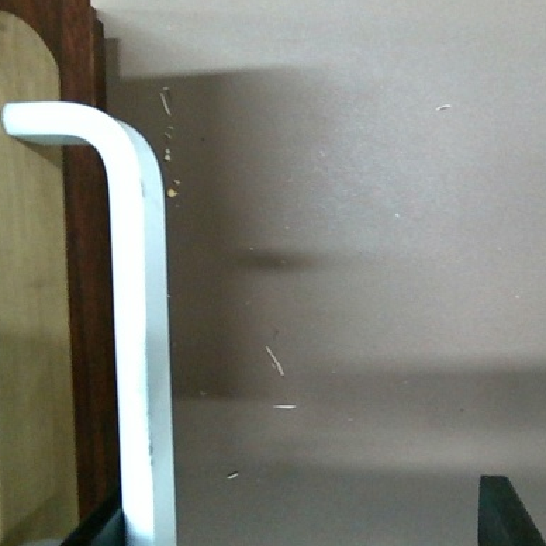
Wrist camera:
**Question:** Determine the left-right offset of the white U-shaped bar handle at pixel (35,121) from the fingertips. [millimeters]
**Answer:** left 65mm

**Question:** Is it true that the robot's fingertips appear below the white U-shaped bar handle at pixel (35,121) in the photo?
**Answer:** yes

